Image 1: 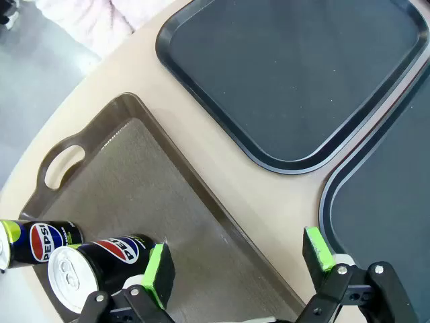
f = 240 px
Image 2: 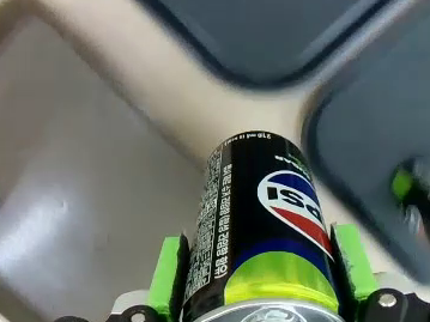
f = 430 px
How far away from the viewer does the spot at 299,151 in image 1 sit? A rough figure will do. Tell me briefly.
234 millimeters from the camera.
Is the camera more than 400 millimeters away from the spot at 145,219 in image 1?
No.
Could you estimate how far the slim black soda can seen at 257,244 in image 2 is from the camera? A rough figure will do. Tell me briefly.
Somewhere near 128 millimeters.
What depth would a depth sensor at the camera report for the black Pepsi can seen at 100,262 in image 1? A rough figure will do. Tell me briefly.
About 154 millimeters.
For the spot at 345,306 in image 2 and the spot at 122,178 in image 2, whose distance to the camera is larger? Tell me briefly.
The spot at 122,178 in image 2, it's more distant.
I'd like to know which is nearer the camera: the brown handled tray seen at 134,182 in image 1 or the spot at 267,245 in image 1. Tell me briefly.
The spot at 267,245 in image 1 sits closer.
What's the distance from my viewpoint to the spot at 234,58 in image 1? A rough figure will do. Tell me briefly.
It's 262 millimeters away.
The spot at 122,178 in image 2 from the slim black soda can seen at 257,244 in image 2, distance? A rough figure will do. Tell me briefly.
I get 244 millimeters.
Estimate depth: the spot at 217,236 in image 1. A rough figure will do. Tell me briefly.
I'd say 239 millimeters.
